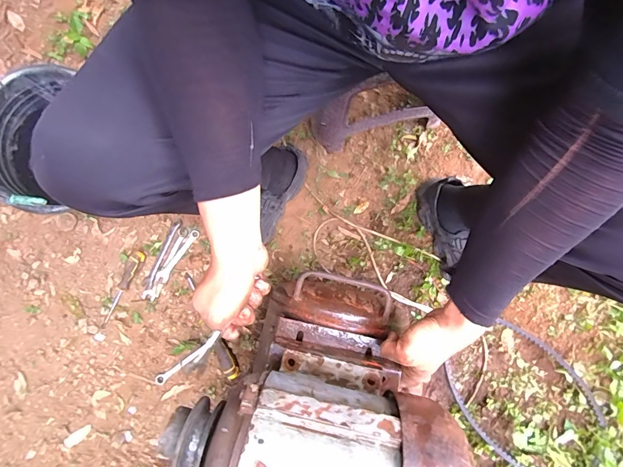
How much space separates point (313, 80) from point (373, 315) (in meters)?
0.327

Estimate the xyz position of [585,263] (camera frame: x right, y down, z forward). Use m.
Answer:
(0.281, 0.030, 0.342)

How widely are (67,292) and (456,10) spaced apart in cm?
90.1

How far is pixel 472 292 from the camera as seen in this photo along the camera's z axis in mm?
365

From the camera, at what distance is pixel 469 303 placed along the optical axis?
369 millimetres

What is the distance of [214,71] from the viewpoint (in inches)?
11.84

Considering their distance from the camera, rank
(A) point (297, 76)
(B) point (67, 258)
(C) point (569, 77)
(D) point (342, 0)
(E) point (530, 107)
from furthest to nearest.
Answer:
(B) point (67, 258), (A) point (297, 76), (E) point (530, 107), (D) point (342, 0), (C) point (569, 77)

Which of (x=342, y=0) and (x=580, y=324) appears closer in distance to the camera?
(x=342, y=0)

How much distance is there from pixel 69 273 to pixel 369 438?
0.790 m

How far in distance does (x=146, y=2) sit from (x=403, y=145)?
24.27 inches

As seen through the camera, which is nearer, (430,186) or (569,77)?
(569,77)

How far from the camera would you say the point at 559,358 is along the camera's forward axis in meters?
0.724

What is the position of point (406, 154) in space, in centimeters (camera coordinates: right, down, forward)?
(22.2, -18.5, 78.9)

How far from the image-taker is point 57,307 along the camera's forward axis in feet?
2.573

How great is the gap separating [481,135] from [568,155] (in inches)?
5.37

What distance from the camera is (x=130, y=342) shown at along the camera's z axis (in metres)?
0.778

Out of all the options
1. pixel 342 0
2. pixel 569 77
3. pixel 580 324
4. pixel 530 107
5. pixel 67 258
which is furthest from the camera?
pixel 67 258

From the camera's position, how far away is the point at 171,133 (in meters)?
0.339

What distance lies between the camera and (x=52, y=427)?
29.54 inches

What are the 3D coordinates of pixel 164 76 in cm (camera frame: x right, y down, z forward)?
(-13.1, -14.0, 30.6)

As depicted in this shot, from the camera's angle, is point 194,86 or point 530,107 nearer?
point 194,86

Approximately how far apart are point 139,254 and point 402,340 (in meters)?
0.624

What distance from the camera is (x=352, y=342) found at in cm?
46.9
